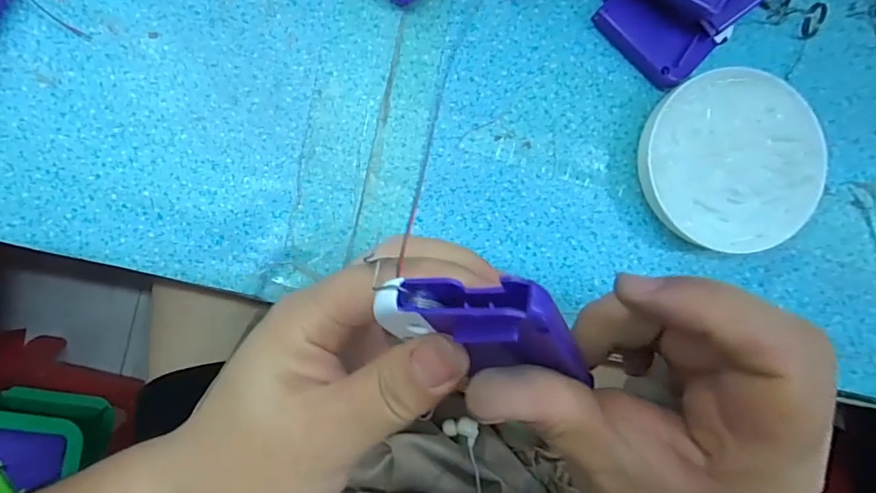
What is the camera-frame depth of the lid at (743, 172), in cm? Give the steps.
Edge pixels: (637, 160), (827, 160)
Physical size across the view ≈ 9.8 cm
Size in pixels = 827 − 637 = 190 px
Focal length ≈ 500 px
Depth = focal length × physical size ÷ size in pixels = 500 × 9.8 ÷ 190 = 25.8 cm
